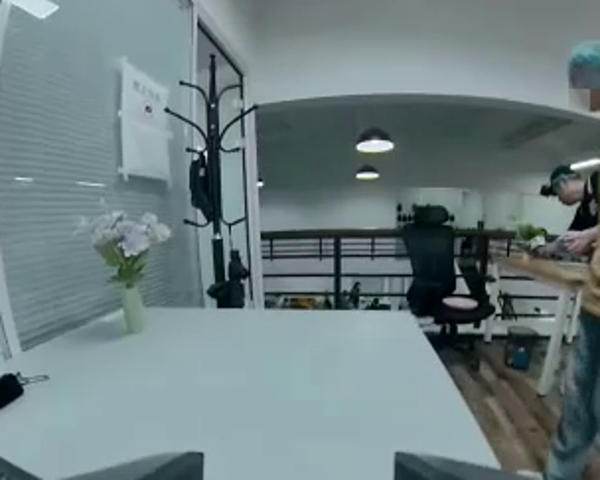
Question: Work out how far the spot at pixel (334, 151) is from the camera's viewpoint. No need to be exact. Tell me briefly.
Answer: Depth: 667 centimetres.

Question: Please tell me the depth of the spot at pixel (352, 210) as seen from the camera. No need to be exact. Tell me briefly.
Answer: I'd estimate 682 centimetres.

Question: Along the viewing direction, how far away is the spot at pixel (46, 342)? No need to be exact. Tell me briefly.
Answer: Depth: 64 centimetres.

Question: 30 centimetres: is the spot at pixel (95, 332) farther than that from the camera?
Answer: yes

Question: How far off is the spot at pixel (216, 411) from whoever took this picture? No need to be exact. Tell me briefly.
Answer: Roughly 37 centimetres from the viewpoint.

